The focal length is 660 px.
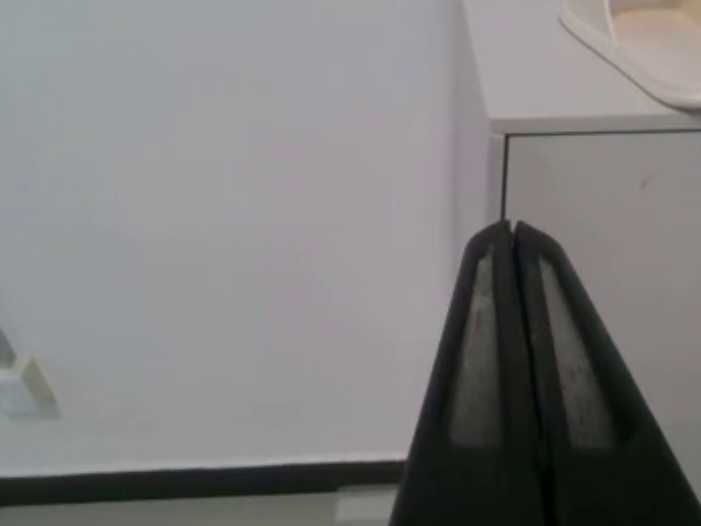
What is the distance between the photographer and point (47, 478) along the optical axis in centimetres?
93.5

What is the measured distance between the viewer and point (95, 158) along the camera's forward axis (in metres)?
0.65

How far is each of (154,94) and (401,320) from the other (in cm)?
34.0

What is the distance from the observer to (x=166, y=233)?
0.69 metres

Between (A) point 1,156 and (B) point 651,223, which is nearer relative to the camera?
(B) point 651,223

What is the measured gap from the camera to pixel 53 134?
63.8 cm

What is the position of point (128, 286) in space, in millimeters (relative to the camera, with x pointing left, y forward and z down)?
(231, 738, 25)

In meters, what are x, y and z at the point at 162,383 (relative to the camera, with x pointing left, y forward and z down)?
(0.221, 0.827, 0.144)

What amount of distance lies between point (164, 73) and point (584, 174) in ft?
1.31

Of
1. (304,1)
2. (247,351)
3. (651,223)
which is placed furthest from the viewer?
(247,351)

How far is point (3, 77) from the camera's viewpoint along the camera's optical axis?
2.005 ft

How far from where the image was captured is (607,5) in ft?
1.22

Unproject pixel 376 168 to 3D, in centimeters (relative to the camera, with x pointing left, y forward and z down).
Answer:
(-2.6, 63.6, -9.0)

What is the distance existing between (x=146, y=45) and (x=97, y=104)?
74 mm

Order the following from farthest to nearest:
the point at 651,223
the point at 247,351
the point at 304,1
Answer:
the point at 247,351 → the point at 304,1 → the point at 651,223

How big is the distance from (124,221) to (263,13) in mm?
256

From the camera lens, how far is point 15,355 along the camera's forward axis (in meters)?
0.81

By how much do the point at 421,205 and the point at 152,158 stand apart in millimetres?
255

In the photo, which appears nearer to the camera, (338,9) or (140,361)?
(338,9)

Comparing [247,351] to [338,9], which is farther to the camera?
[247,351]

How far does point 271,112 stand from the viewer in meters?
0.61

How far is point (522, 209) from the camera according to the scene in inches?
13.84

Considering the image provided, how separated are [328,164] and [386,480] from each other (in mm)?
474
